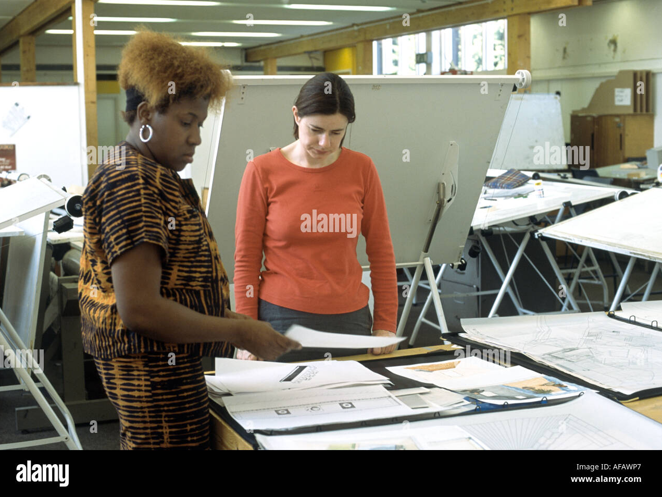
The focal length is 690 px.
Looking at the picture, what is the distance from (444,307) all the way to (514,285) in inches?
21.8

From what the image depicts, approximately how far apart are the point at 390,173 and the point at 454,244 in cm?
49

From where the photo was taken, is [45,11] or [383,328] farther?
[45,11]

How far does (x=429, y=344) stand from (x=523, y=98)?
153 inches

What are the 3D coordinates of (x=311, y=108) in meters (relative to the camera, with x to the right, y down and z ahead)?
(-0.05, -0.34, 1.68)

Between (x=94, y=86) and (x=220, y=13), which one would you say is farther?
(x=220, y=13)

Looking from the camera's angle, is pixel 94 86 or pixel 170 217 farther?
pixel 94 86

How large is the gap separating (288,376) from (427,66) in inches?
451

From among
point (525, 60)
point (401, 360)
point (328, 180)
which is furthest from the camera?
point (525, 60)

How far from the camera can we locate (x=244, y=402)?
118 cm

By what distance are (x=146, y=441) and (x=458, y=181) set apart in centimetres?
182

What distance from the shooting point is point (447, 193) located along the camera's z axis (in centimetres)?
255

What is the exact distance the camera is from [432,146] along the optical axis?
2.49 metres

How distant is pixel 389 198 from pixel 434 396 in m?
1.39

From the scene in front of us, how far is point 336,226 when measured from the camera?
1.72 m

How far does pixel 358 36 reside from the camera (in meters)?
11.5

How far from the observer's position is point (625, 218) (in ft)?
10.4

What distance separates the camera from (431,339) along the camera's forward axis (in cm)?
471

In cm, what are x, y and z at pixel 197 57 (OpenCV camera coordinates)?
(-20, -29, 104)

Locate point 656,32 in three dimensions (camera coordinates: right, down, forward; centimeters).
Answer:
(449, -298, 952)

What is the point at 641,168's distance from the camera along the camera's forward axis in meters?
8.36

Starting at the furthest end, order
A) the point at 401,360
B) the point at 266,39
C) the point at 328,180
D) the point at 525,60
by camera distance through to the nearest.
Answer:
the point at 266,39 > the point at 525,60 > the point at 328,180 > the point at 401,360

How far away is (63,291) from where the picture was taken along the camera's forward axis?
125 inches
